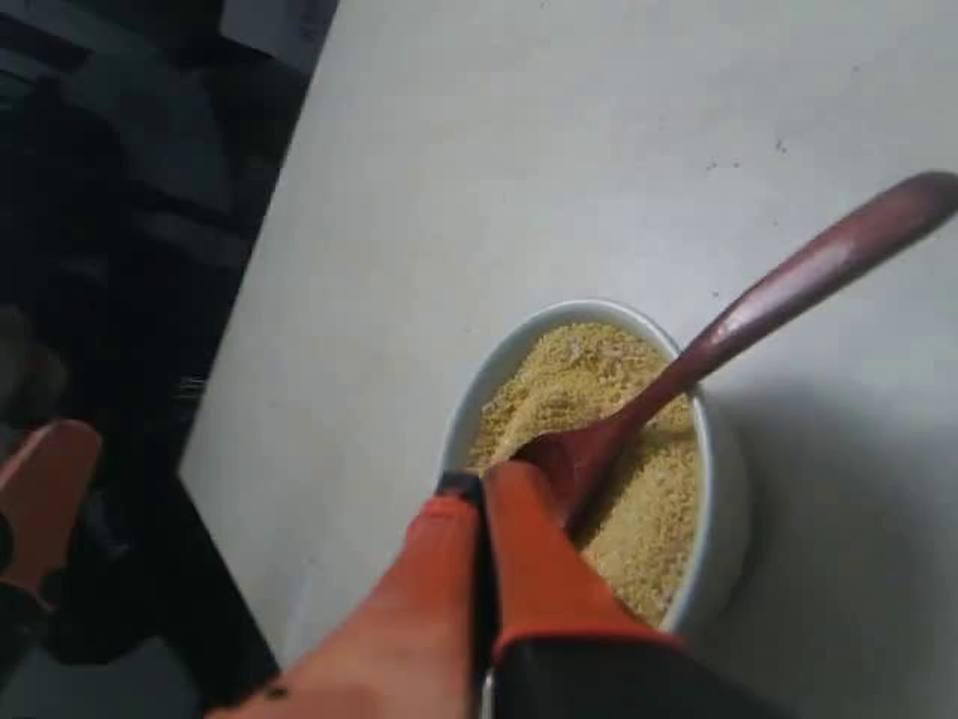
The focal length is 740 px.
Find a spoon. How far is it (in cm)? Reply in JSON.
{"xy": [577, 457], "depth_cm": 23.1}
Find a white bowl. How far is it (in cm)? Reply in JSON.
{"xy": [713, 568], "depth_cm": 18.8}
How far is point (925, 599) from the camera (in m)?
0.19
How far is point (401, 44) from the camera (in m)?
0.62
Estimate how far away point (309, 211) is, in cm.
68.9
